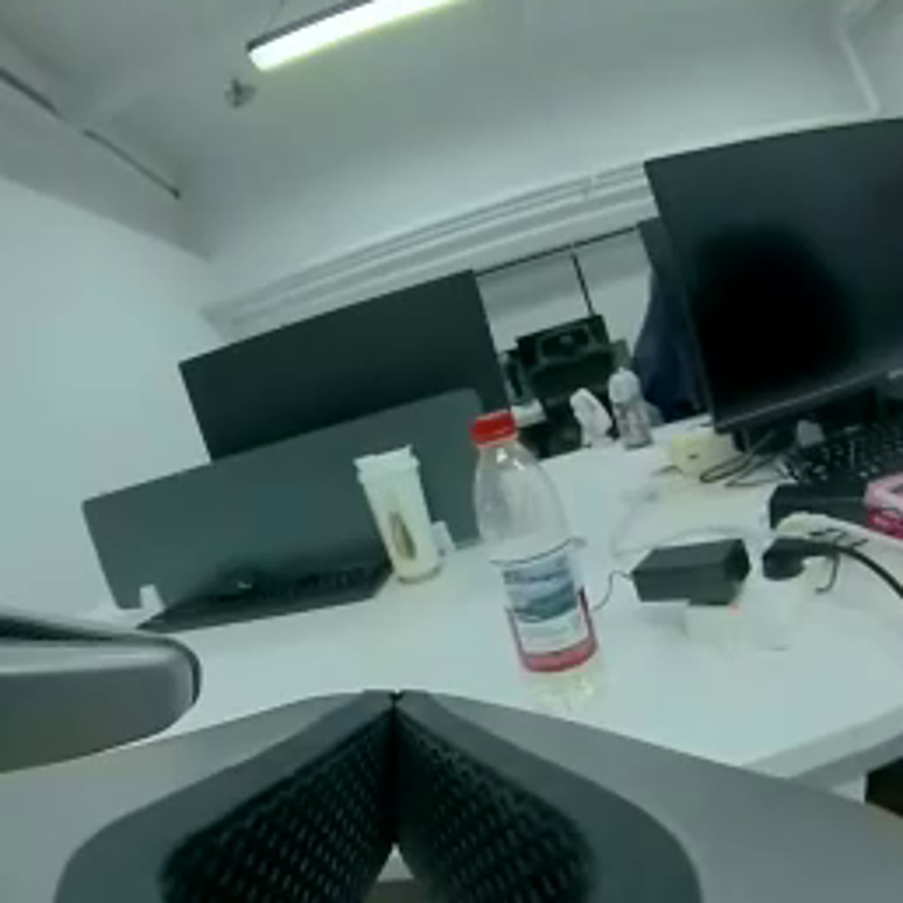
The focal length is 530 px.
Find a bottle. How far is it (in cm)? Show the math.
Position in the image: (530, 551)
Endpoints: (490, 415), (566, 670)
Size in the image = √((566 − 490)² + (670 − 415)²) = 266 px
Real size ≈ 19.3 cm
Distance from the camera = focal length × real size ÷ size in the image = 530 × 19.3 ÷ 266 = 38.5 cm
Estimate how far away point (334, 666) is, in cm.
56.5
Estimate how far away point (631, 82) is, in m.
3.074
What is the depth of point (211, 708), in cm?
52.7
